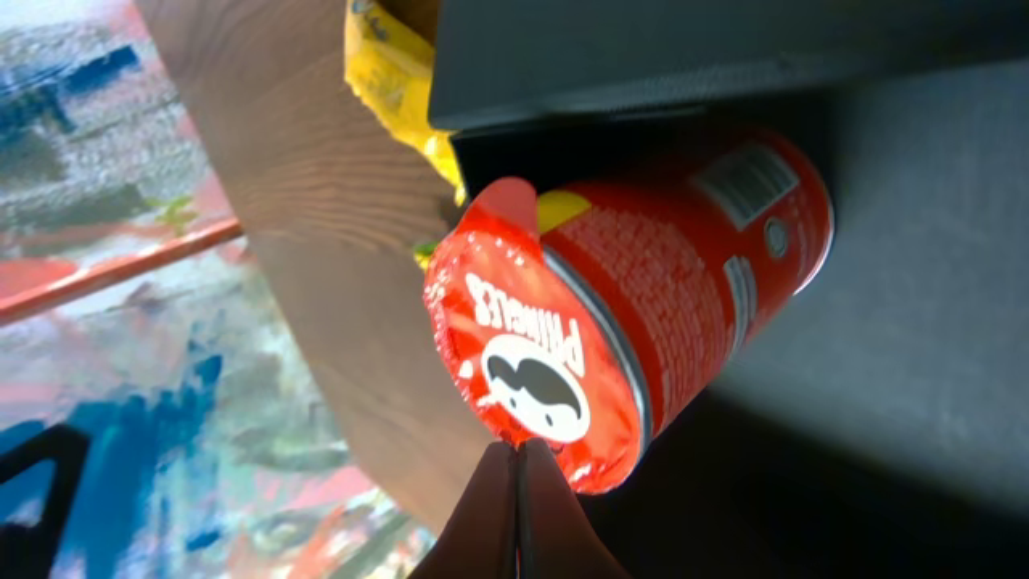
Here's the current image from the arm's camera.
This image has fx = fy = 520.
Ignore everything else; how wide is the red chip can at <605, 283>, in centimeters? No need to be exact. Probably around 6 cm.
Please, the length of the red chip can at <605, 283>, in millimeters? Best guess, 109 mm.
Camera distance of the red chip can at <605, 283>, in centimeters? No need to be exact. The camera is 10 cm from the red chip can at <605, 283>.
